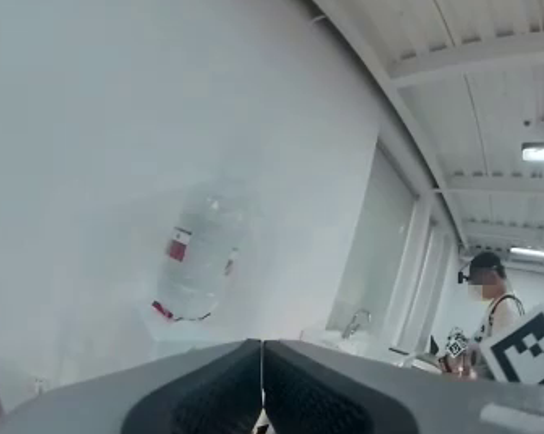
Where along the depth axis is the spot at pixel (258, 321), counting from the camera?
About 121.5 cm.
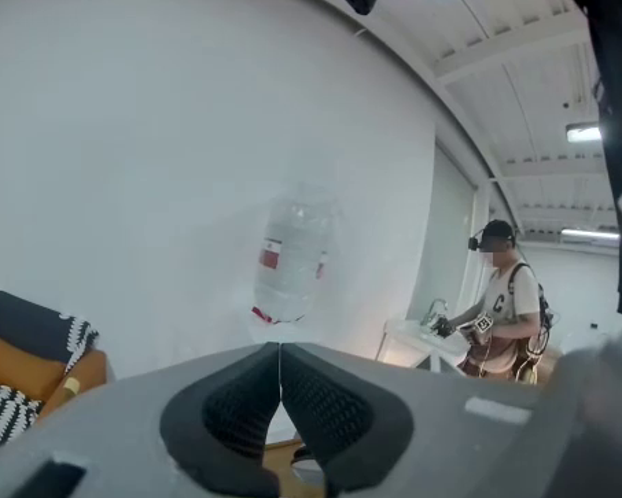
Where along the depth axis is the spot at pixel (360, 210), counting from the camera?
About 116.0 cm.
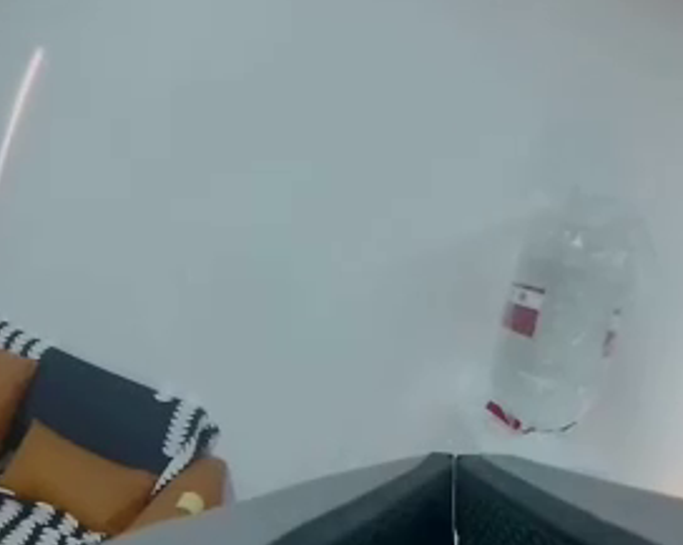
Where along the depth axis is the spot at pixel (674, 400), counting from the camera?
About 82.8 cm.
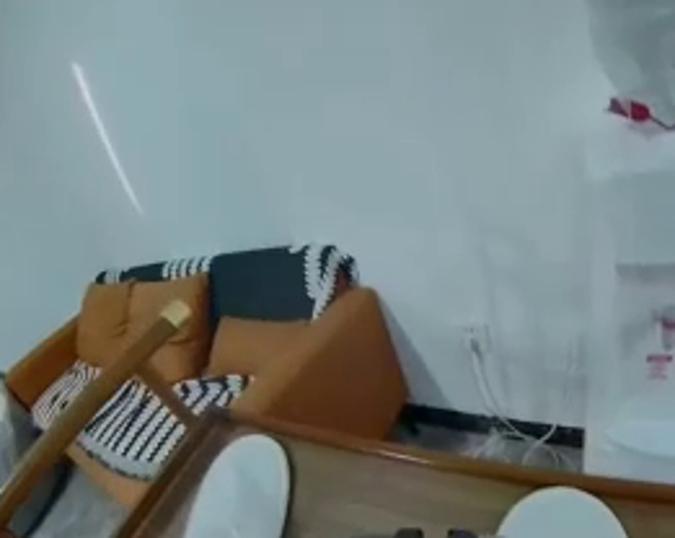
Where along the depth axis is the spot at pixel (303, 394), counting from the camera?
About 78.1 cm.
